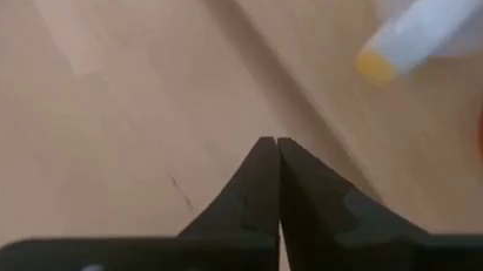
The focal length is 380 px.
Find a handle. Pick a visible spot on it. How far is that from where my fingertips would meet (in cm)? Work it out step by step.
Where the fingertips would meet: at (274, 162), depth ≈ 10.9 cm
Handle: at (413, 33), depth ≈ 12.1 cm
Forward = object depth − fingertip depth = 12.1 − 10.9 = 1.2 cm
Right of the fingertips ≈ 4.6 cm
Down from the fingertips ≈ -3.9 cm
Total distance = √(forward² + right² + down²) = √(1.2² + 4.6² + (-3.9)²) = 6.1 cm
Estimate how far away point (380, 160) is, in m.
0.19
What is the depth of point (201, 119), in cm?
23.8
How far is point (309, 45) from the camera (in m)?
0.20
